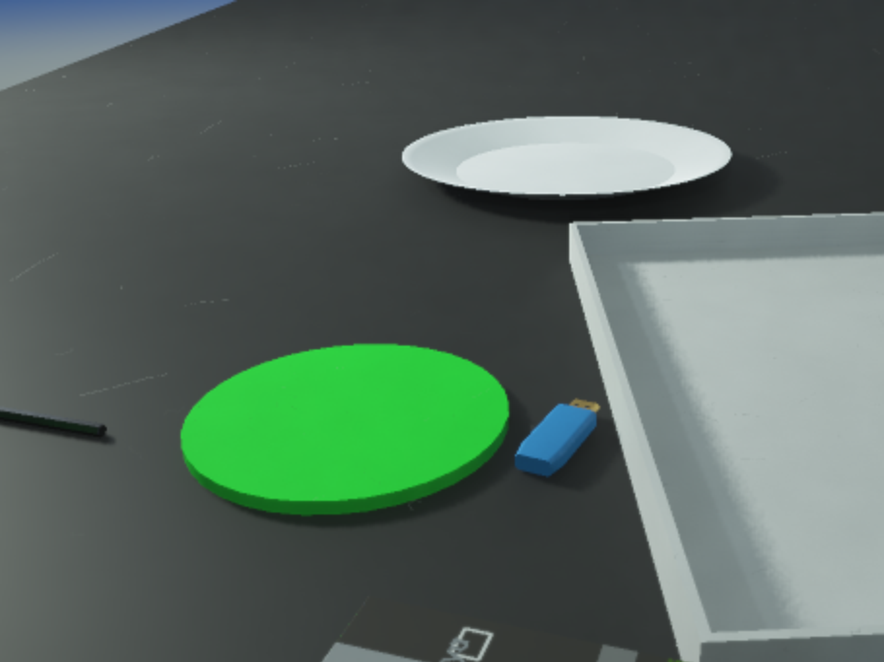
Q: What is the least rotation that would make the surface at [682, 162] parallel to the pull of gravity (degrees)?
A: 71
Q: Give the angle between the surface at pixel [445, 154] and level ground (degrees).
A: 20
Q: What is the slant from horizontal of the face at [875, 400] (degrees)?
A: 0
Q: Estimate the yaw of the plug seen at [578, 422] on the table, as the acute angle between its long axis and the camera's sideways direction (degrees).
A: 60
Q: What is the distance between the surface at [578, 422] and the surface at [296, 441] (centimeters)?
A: 7.7
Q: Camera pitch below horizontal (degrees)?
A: 24
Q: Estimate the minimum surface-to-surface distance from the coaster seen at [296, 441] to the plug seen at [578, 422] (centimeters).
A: 0.8
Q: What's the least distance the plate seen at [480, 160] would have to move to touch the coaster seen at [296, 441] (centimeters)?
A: 15.4
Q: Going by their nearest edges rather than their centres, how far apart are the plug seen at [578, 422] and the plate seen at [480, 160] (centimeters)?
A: 18.5
